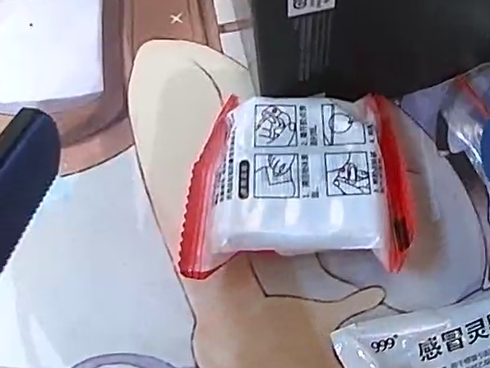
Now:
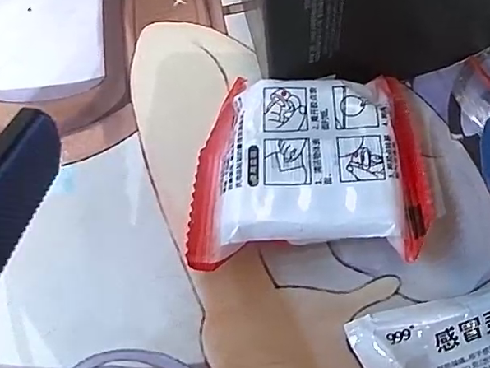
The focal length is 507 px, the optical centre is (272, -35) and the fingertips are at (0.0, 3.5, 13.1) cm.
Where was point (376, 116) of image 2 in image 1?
[363, 133]
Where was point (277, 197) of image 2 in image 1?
[266, 210]
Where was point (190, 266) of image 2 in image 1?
[183, 274]
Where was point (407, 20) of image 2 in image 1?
[395, 40]
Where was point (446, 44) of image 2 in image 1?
[434, 64]
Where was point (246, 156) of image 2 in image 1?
[237, 170]
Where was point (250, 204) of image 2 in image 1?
[240, 216]
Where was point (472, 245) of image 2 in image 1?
[455, 258]
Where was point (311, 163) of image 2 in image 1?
[299, 177]
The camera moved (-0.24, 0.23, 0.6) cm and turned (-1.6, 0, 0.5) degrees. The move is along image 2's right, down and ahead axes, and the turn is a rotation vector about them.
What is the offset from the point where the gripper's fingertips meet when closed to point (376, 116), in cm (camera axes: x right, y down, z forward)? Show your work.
In image 1: (363, 133)
Lens distortion: small
Corrected for the turn = (363, 133) rotated by (1.6, 0, -0.5) degrees = (364, 117)
Parallax in x = 364 - 376 = -12 px
Pixels from centre = 364 - 272 = 92 px
Depth = (focal length · move right - pixels from centre · move ahead) / parallax = (507 · (-0.24) - 92 · 0.6) / (-12) = (-121.68 - 55.2) / (-12) = -176.88 / (-12) = 14.7 cm
Right of the camera ≈ 3.2 cm
Down from the camera ≈ 4.6 cm
From the fingertips = (right, down, depth) - fingertips = (3.2, 4.6, 14.7) - (0.0, 3.5, 13.1) = (3.2, 1.1, 1.6) cm
Between the fingers? maybe
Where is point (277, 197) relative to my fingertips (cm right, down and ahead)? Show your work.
In image 1: (266, 210)
Lens distortion: too large to triangulate
Estimated depth ≈ 12.2 cm
Right of the camera ≈ 0.1 cm
Down from the camera ≈ 6.1 cm
From the fingertips = (right, down, depth) - fingertips = (0.1, 6.1, 12.2) - (0.0, 3.5, 13.1) = (0.1, 2.6, -0.9) cm
Between the fingers? no
